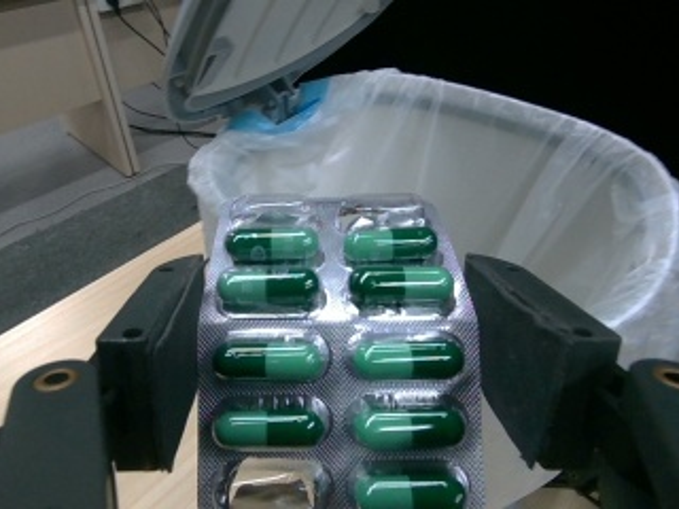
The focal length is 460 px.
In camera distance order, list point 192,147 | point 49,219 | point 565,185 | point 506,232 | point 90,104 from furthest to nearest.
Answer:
point 192,147 → point 90,104 → point 49,219 → point 506,232 → point 565,185

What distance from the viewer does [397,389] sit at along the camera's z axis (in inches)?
3.39

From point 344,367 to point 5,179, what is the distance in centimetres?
208.9

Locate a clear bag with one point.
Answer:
(525, 149)

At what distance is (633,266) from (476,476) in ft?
0.528

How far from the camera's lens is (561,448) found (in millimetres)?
74

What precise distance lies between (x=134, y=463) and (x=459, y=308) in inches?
2.54

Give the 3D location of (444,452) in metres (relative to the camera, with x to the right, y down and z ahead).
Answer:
(0.018, 0.035, 0.083)

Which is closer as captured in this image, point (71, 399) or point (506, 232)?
point (71, 399)

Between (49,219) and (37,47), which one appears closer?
(37,47)

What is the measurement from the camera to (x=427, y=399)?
8.6 centimetres

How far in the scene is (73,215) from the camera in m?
1.562

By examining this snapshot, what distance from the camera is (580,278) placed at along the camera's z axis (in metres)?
0.270

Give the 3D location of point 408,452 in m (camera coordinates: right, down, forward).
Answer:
(0.012, 0.035, 0.082)

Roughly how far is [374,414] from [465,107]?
26.1cm

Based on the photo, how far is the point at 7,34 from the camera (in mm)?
1228

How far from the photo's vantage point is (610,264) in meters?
0.242

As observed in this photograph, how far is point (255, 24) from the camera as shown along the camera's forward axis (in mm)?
200
